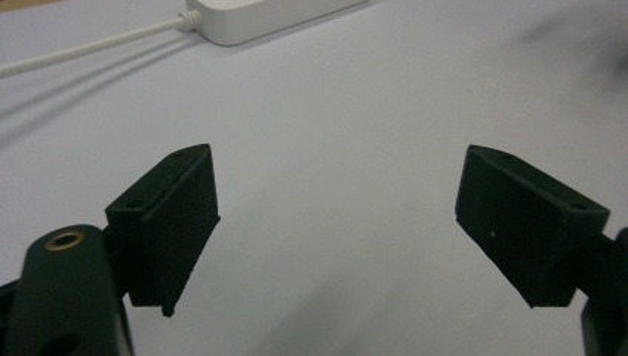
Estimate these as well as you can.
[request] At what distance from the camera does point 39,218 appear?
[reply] approximately 6 inches
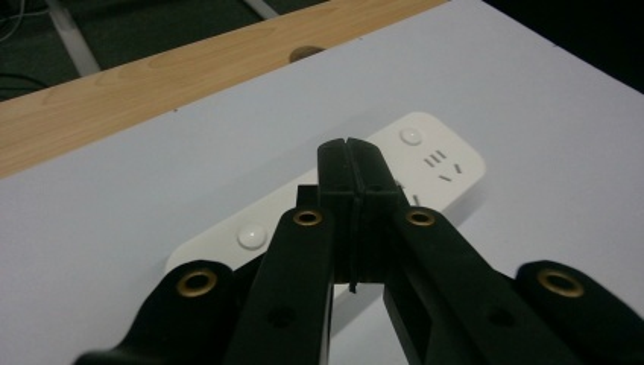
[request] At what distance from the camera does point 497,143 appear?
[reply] approximately 11 inches
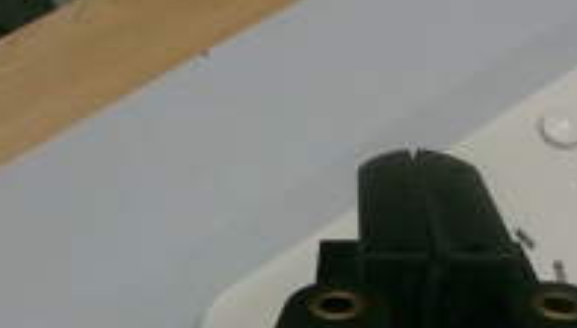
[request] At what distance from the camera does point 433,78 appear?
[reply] approximately 10 inches
